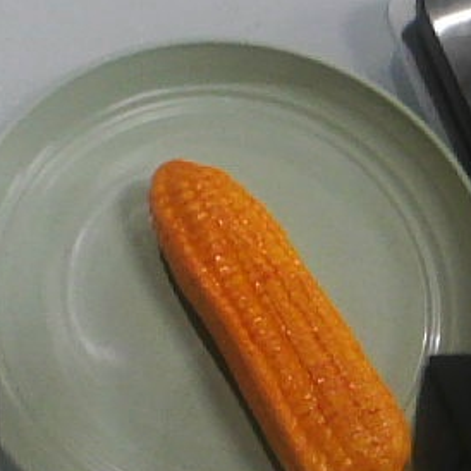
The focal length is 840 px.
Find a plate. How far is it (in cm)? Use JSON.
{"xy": [121, 416], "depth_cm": 28.9}
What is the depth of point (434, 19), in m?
0.347
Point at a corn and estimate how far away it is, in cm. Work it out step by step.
Position in the image: (336, 428)
Opposite edges: (226, 361), (329, 299)
Span in the image = √((329 − 226)² + (361 − 299)²) = 120 px
Physical span ≈ 4.0 cm
Depth = focal length × physical span / span in the image = 840 × 4.0 / 120 = 28.0 cm
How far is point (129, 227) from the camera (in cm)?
32.2
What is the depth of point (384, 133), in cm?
34.2
